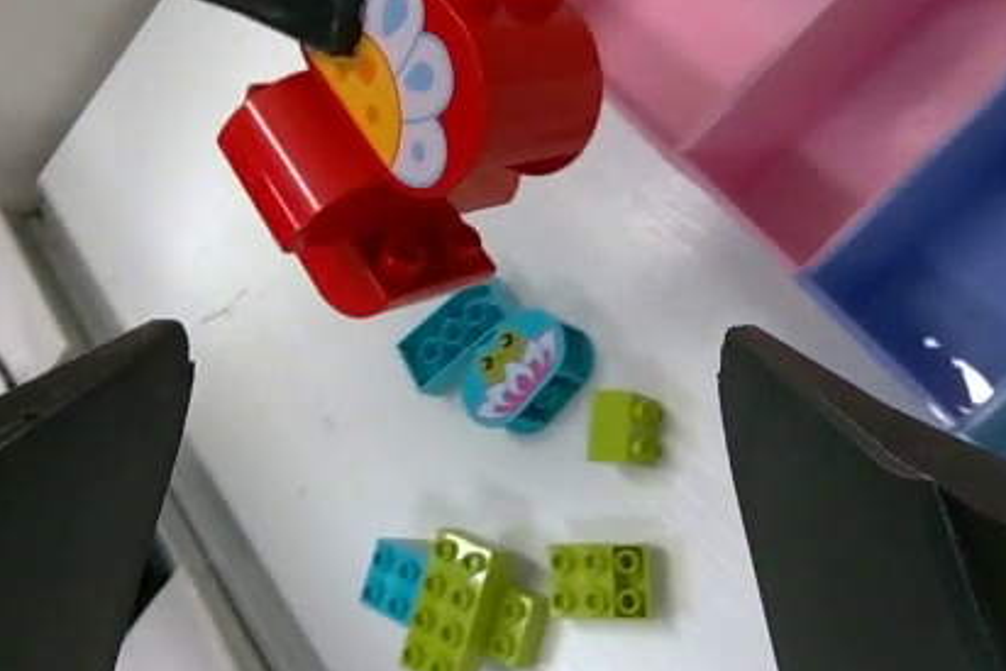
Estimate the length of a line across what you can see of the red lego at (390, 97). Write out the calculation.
True size ≈ 5.4 cm
Edges: (305, 55), (544, 174)
Apparent size = √((544 - 305)² + (174 - 55)²) = 267 px
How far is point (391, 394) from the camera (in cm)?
52.6
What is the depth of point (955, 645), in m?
0.073
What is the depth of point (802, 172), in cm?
43.3
